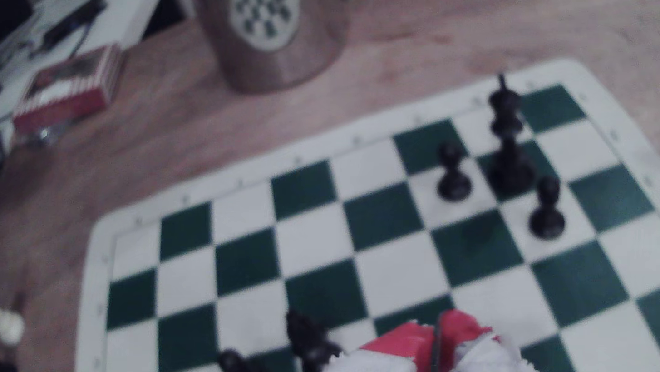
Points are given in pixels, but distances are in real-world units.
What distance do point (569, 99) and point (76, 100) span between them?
37.7cm

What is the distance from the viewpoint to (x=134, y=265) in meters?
0.287

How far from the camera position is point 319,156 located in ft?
1.005

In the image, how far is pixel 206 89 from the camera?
0.395 meters

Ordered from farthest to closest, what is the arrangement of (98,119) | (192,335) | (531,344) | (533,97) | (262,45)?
(98,119), (262,45), (533,97), (192,335), (531,344)

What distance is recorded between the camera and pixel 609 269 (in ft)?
0.695

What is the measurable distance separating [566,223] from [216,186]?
0.618ft

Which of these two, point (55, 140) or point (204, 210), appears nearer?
point (204, 210)

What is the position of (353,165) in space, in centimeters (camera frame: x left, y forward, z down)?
(-1.2, 29.4, -1.1)

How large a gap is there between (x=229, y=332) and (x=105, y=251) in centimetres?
11.0

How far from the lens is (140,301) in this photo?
26.8 cm

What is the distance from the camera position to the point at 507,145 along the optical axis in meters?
0.249

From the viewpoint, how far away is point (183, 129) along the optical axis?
14.46 inches

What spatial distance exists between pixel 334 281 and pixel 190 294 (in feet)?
0.241

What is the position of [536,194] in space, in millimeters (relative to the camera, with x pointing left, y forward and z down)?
(-88, 228, 3)

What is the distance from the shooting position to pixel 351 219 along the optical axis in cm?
27.0

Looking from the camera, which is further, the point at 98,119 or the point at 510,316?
the point at 98,119

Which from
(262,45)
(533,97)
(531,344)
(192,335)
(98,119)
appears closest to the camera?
(531,344)

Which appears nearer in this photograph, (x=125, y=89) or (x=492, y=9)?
(x=492, y=9)

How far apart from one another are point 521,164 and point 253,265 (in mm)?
135

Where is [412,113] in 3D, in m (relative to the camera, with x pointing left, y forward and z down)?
(-0.046, 0.311, -0.041)

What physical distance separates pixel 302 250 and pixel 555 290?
11.7 centimetres

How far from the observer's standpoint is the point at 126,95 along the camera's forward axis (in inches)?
16.86
